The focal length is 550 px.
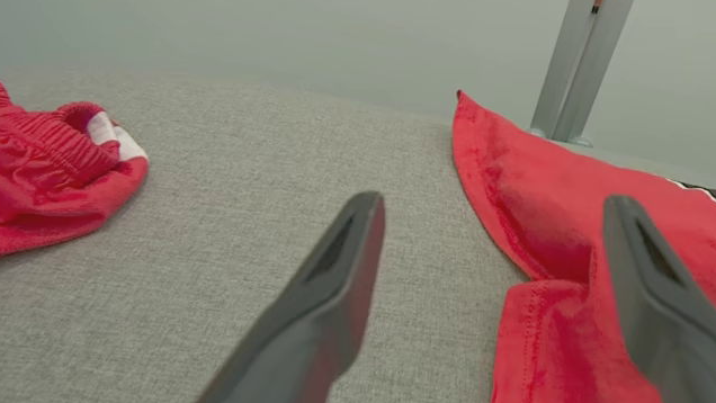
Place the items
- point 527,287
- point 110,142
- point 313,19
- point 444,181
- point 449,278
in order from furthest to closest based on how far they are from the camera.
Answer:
point 313,19 → point 444,181 → point 110,142 → point 449,278 → point 527,287

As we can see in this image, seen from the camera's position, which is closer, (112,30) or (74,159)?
(74,159)

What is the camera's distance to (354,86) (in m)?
0.74

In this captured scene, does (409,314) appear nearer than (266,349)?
No

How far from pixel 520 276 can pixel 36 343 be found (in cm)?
20.6

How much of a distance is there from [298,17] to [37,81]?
35.4 centimetres

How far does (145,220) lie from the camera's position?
292 mm

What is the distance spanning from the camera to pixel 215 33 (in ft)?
2.41

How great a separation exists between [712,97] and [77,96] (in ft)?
2.36

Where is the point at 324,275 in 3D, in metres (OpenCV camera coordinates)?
(-0.005, 0.011, 0.086)

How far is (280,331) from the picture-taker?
0.08 metres

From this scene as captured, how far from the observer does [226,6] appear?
0.71m

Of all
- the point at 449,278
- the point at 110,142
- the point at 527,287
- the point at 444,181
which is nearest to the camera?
the point at 527,287

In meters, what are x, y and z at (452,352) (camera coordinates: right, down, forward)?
(0.040, 0.065, 0.235)

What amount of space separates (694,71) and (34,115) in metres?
0.71

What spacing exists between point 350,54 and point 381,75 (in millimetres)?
47

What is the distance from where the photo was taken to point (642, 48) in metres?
0.66

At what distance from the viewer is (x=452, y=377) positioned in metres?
0.23

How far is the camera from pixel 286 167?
342mm

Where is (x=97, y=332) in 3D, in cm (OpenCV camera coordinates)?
(-9.8, 5.0, 23.5)

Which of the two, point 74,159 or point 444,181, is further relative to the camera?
point 444,181

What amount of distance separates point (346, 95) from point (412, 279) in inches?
20.36

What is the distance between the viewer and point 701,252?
0.19m
